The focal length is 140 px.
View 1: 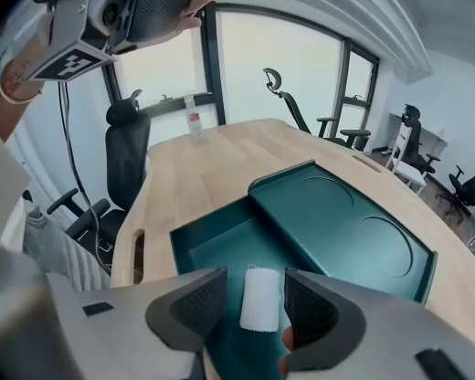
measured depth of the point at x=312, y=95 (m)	1.363
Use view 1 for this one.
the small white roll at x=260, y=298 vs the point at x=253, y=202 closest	small white roll at x=260, y=298
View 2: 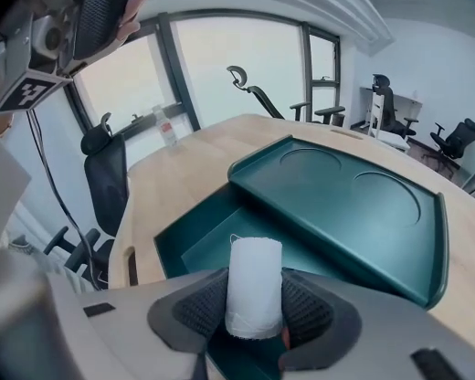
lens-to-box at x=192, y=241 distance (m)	0.191
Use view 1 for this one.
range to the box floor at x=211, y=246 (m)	0.207
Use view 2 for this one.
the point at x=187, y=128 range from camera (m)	1.207
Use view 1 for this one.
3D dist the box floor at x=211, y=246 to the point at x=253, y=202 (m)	0.098
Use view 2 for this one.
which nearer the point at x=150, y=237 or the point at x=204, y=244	point at x=204, y=244
